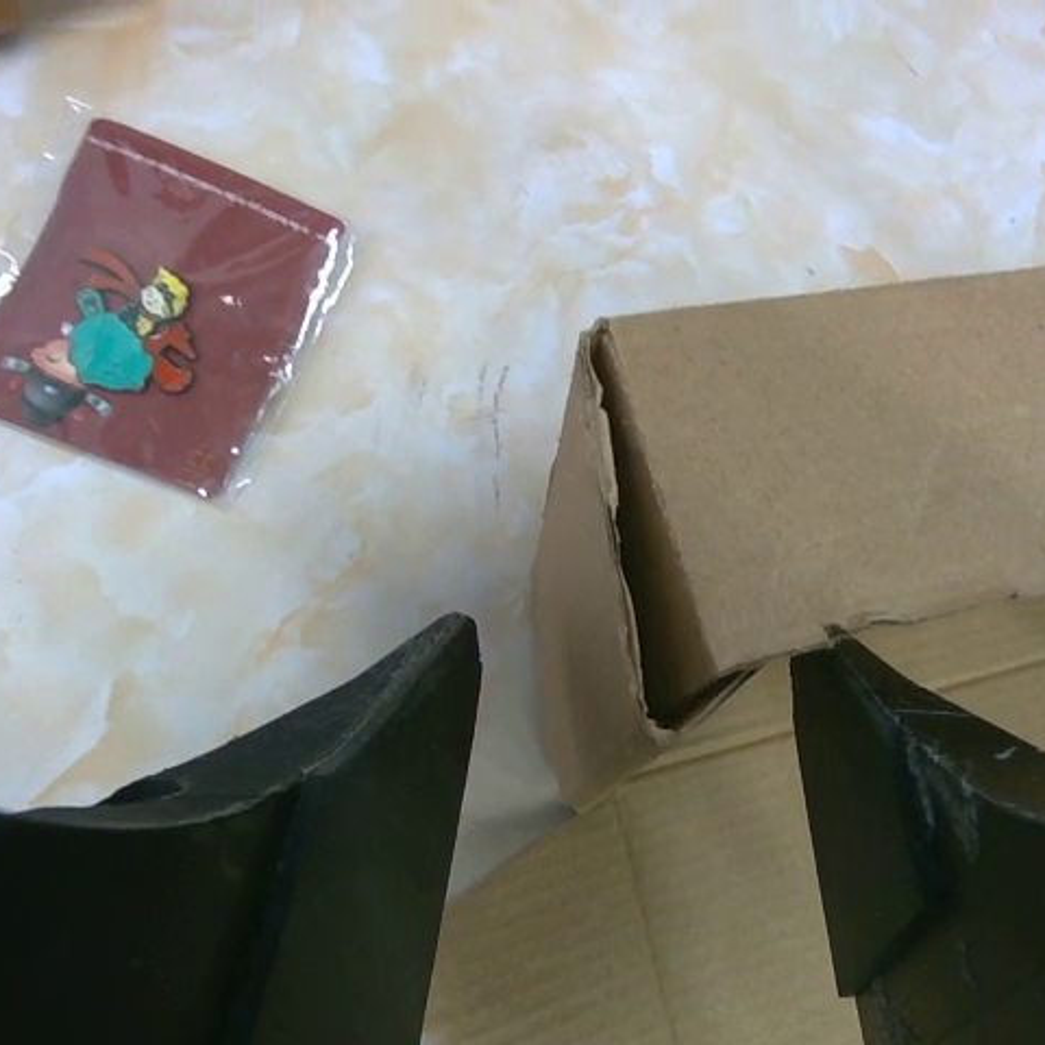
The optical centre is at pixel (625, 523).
Estimate the offset from the camera to the dark-red card in mm, expressed along x right, y down, z forward. Answer: (-99, -48, 182)
